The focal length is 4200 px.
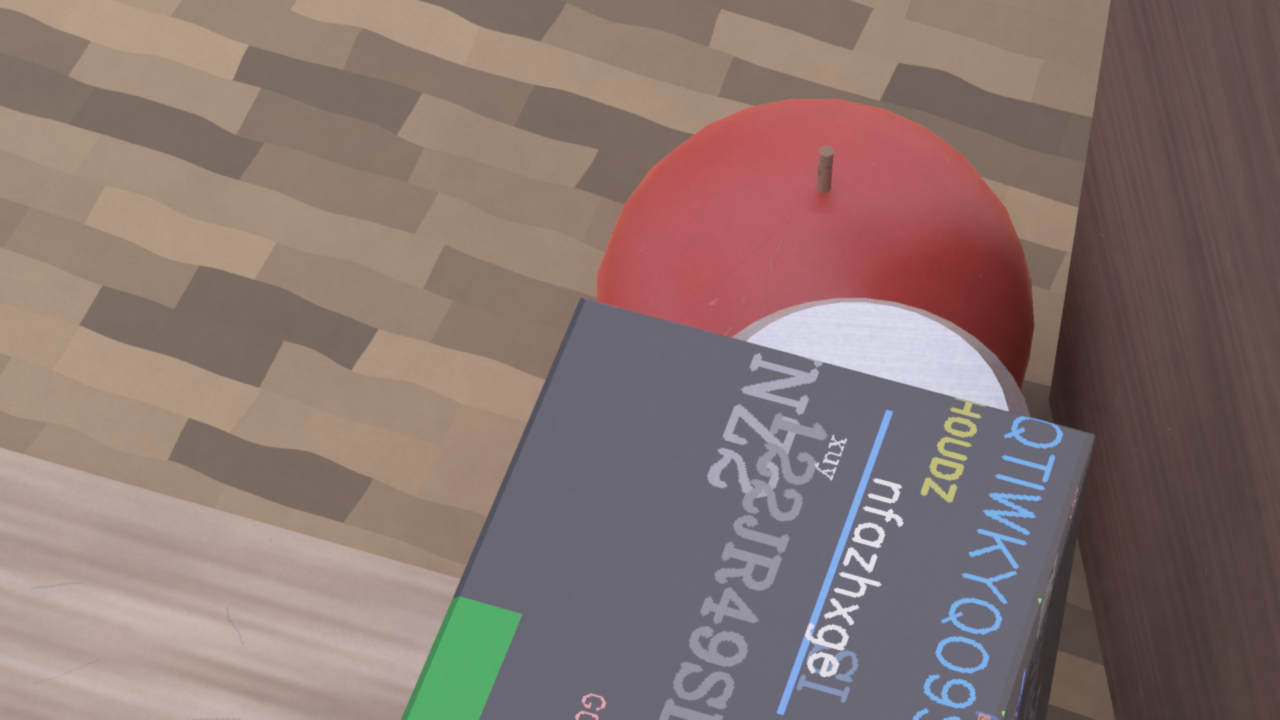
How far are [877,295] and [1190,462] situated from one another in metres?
0.078

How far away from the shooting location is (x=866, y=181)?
73.9 centimetres

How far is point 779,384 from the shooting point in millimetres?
438

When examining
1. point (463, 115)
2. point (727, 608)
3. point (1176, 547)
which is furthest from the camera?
point (463, 115)

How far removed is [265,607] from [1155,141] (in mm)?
193

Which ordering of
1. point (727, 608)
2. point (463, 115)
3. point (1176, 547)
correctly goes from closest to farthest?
point (727, 608) < point (1176, 547) < point (463, 115)

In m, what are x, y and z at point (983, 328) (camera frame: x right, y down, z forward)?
(0.060, -0.006, 0.740)

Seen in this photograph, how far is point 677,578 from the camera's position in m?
0.423

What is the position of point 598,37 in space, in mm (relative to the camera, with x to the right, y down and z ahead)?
(-8, -66, 856)

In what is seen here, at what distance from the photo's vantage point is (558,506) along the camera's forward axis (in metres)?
0.429

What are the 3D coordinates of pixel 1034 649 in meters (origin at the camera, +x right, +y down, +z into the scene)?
(0.041, 0.030, 0.433)

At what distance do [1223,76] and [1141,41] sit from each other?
0.060m

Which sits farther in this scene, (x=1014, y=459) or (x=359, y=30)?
(x=359, y=30)

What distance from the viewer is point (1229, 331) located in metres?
0.638

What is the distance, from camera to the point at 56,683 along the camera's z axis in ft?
2.491

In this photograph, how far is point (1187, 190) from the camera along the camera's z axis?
2.167ft

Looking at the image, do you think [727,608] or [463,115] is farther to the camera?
[463,115]

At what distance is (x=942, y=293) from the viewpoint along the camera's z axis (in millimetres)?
734

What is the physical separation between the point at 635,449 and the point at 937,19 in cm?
43.9

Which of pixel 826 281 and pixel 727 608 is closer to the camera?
pixel 727 608

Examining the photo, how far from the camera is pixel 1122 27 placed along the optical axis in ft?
2.304

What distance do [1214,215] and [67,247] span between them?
0.268 meters

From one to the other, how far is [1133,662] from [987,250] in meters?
0.077
